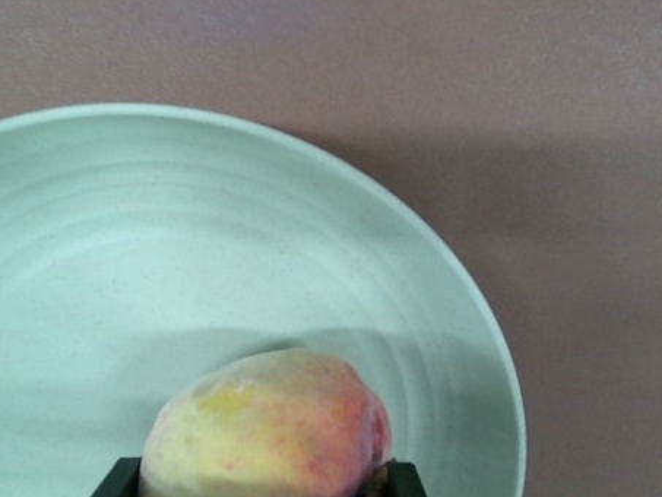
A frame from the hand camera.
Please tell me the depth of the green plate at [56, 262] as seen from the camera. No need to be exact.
17 cm.
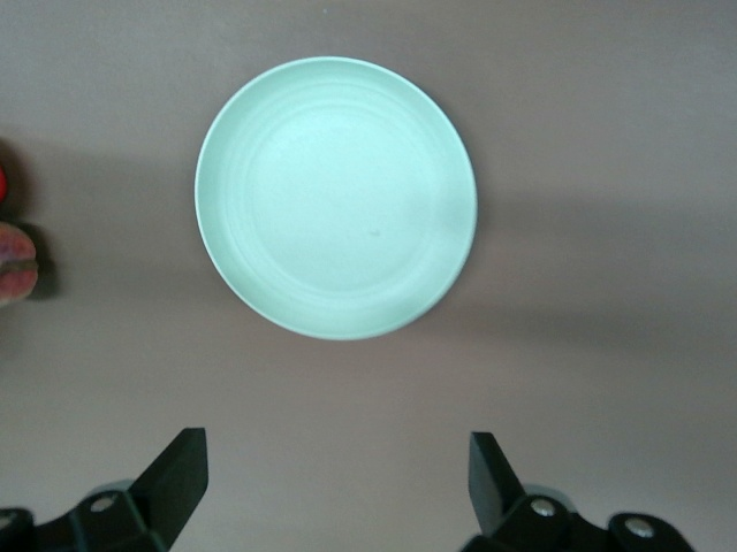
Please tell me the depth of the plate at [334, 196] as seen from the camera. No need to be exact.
37 cm.
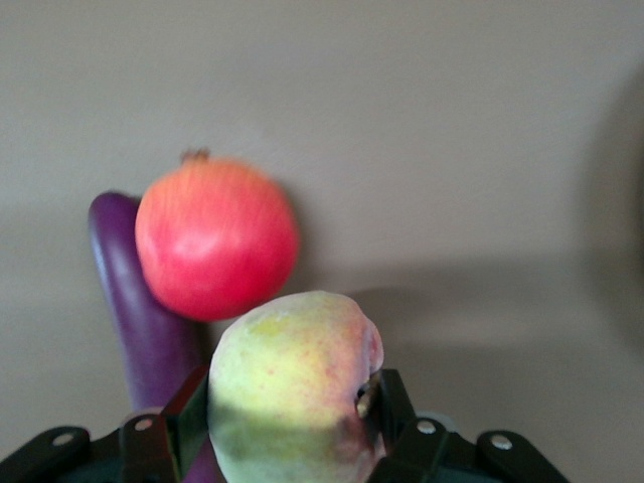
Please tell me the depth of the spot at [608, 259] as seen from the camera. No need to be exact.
22 cm.
